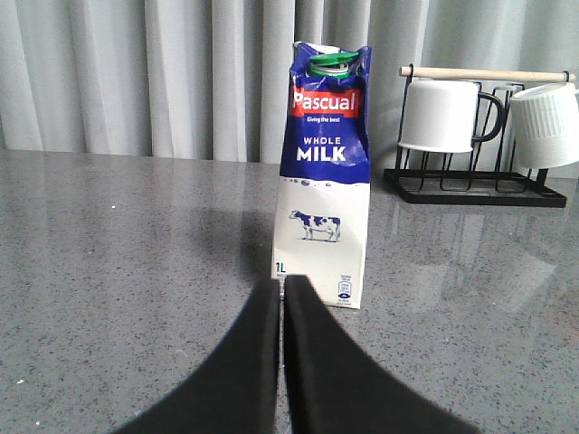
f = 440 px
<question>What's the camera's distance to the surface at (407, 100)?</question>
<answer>About 58.2 cm.</answer>
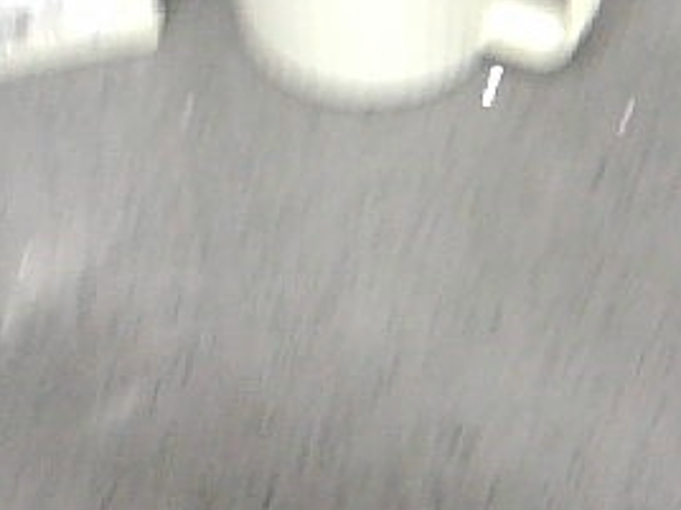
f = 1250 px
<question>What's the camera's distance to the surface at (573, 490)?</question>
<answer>About 26.7 cm.</answer>
